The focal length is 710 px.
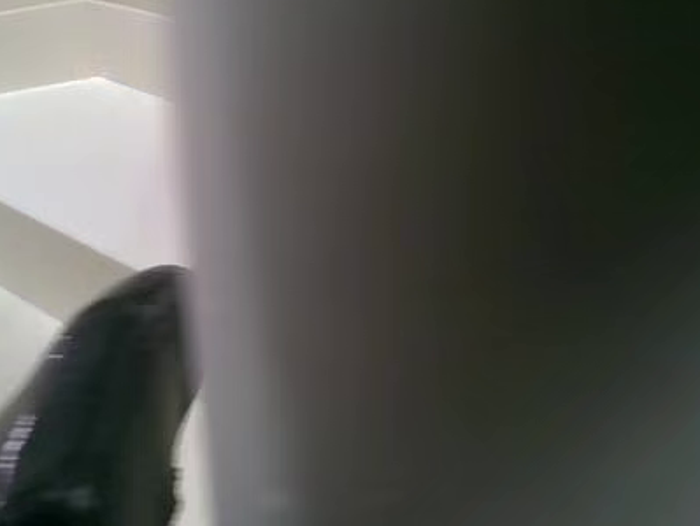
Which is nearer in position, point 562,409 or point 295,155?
point 295,155

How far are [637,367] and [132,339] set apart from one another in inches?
2.24

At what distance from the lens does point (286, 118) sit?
0.061m

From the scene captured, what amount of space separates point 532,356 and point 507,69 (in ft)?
0.114

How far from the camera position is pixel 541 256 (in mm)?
66

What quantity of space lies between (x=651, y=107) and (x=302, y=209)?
2.9 centimetres

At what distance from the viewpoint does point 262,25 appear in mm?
64

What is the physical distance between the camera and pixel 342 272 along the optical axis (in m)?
0.063

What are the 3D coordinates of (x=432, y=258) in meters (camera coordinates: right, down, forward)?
(0.007, 0.000, 0.062)

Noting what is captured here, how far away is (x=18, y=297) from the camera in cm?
15.8

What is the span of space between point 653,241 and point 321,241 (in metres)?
0.031

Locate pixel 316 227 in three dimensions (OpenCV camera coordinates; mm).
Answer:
(-3, -3, 62)

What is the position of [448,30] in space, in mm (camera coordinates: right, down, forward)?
(7, -16, 50)

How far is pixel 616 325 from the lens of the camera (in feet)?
0.254

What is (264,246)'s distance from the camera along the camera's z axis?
0.242 feet

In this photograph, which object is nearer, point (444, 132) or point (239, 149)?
point (444, 132)

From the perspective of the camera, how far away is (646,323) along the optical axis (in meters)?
0.079

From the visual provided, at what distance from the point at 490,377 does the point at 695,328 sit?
0.026 metres

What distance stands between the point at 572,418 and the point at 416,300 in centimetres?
3.1

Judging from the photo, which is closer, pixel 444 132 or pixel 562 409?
pixel 444 132

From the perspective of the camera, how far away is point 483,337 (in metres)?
0.071
